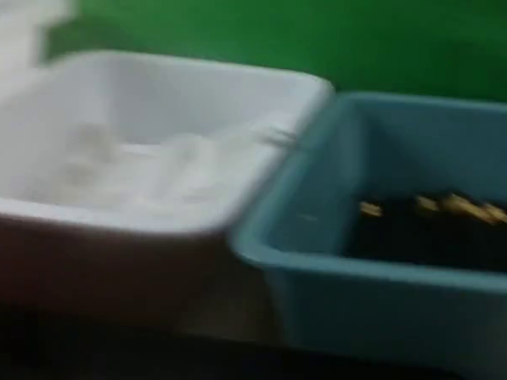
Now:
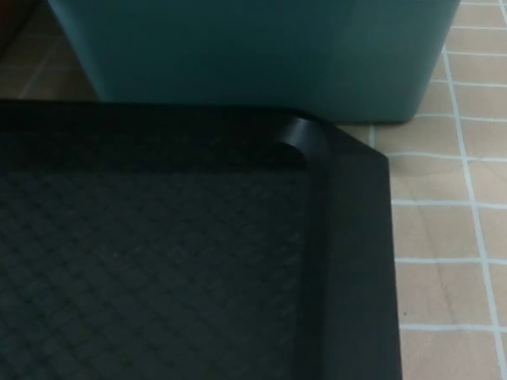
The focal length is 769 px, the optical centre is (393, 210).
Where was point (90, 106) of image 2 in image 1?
[282, 350]
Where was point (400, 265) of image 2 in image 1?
out of view
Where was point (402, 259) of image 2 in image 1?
out of view
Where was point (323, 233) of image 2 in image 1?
out of view
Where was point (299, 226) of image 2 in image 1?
out of view
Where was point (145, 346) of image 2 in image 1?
out of view
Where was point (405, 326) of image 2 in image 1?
out of view
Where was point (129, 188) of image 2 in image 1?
out of view
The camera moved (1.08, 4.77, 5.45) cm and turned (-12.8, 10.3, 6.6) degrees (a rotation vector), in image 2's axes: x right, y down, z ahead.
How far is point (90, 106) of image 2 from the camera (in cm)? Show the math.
Match in image 1: (282, 350)
Lens distortion: small
With the camera's turn undone = (282, 350) rotated by (12.8, -10.3, -6.6) degrees = (146, 199)
Shift in y = 199 - 106 = 93 px
Pixels from centre = 199 - 210 = -11 px
Depth = (focal length · move down - pixels from centre · move ahead) / shift = (769 · 4.77 - (-11) · 5.45) / 93 = (3668.13 - (-59.95)) / 93 = 3728.08 / 93 = 40.1 cm
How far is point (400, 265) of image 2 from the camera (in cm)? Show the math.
Match in image 1: out of view, so can't triangulate
Estimated depth ≈ 34.3 cm
